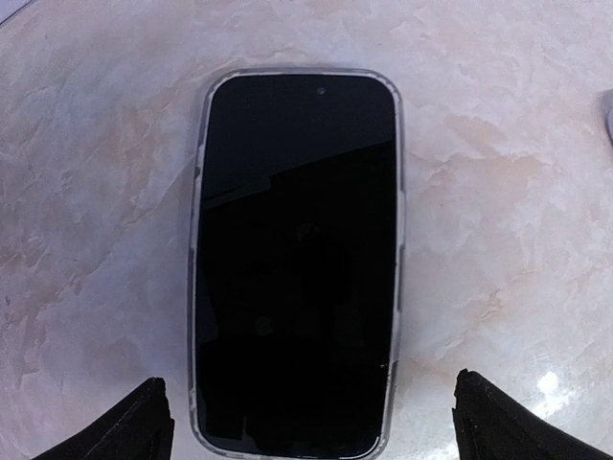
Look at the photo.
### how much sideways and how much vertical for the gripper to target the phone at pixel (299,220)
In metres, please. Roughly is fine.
0.00 metres left, 0.04 metres up.

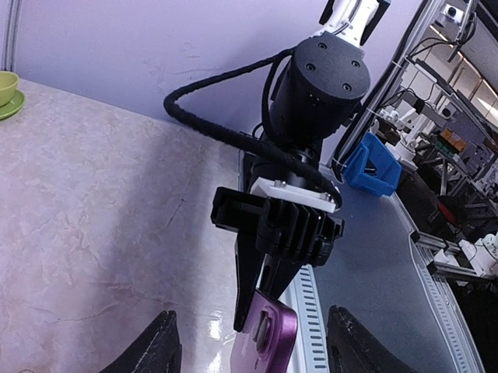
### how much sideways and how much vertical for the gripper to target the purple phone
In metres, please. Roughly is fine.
0.00 metres right, 0.02 metres down.

